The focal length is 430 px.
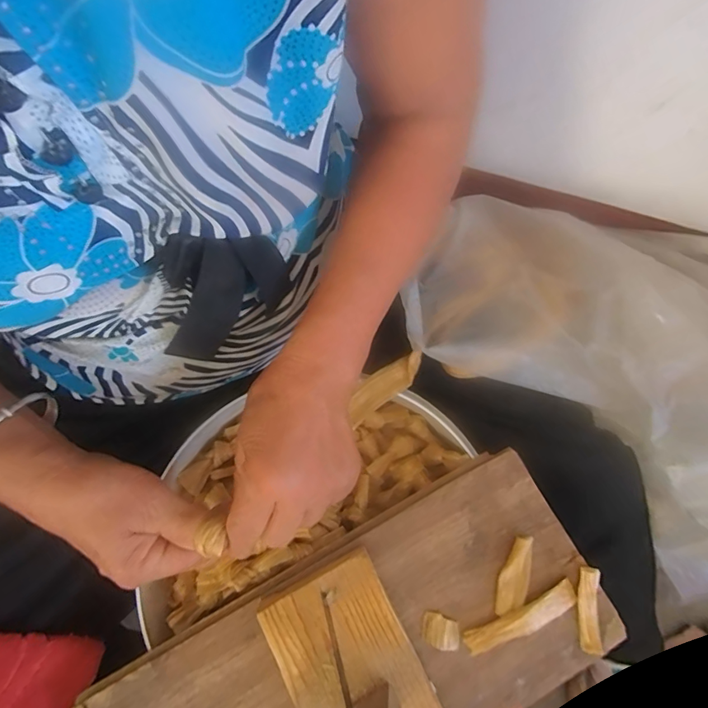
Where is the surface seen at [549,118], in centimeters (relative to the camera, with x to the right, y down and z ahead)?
(19.1, -23.1, 42.2)

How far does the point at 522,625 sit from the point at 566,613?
0.040m

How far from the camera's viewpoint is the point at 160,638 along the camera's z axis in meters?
0.350

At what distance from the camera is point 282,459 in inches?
9.74

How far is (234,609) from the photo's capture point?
32.5 cm

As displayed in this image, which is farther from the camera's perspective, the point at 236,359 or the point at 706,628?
the point at 706,628

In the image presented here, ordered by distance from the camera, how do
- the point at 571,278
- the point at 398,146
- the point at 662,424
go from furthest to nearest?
the point at 571,278 → the point at 662,424 → the point at 398,146

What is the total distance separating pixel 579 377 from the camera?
14.39 inches

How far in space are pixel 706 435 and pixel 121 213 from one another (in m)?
0.434

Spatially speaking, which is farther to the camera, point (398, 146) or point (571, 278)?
point (571, 278)

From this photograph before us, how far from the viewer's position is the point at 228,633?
0.321 m

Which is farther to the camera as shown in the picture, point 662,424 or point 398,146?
point 662,424

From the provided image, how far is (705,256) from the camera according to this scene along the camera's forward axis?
497mm

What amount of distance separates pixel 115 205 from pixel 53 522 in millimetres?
183

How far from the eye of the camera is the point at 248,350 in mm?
330

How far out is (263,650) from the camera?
1.042ft

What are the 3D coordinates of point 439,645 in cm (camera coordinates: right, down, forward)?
(6.3, 21.3, 31.7)

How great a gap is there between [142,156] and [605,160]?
468 millimetres

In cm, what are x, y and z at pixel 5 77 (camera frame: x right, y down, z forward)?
(-10.7, -8.5, 13.4)

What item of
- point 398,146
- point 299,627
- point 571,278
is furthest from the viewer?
point 571,278

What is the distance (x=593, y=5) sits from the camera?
0.328m

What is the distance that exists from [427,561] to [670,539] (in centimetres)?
28.2

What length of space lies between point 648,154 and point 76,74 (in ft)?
1.656
